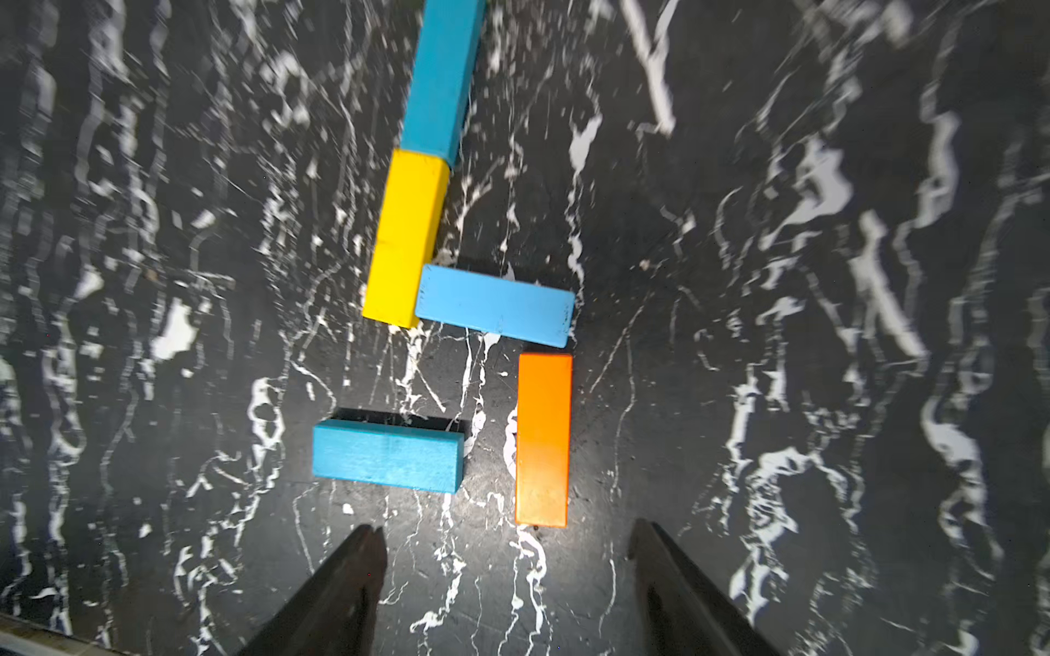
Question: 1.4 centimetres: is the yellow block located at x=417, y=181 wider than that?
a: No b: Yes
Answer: b

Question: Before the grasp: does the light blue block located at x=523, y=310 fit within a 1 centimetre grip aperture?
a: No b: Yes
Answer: a

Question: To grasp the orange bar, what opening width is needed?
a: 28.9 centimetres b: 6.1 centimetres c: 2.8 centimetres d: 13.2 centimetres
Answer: c

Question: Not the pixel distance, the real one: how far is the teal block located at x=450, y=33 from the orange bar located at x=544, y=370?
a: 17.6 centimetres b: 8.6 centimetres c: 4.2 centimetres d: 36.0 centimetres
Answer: a

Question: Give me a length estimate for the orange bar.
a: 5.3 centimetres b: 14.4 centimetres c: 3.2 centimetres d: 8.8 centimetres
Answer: d

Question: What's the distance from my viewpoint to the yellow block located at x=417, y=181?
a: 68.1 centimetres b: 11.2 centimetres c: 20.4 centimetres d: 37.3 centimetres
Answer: c

